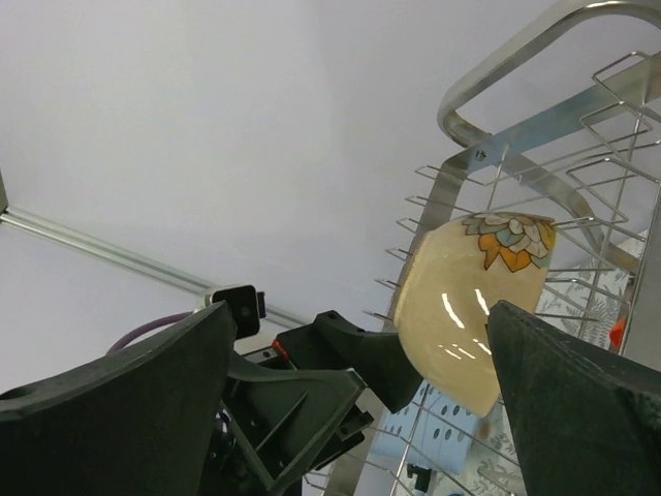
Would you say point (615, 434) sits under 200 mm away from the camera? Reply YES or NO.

YES

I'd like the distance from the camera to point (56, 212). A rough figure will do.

926 mm

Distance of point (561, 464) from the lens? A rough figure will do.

90 mm

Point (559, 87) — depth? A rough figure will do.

481 mm

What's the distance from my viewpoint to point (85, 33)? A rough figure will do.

581 mm

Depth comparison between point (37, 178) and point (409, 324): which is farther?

point (37, 178)

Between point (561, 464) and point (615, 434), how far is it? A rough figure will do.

25 mm

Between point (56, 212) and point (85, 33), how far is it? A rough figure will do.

465 mm

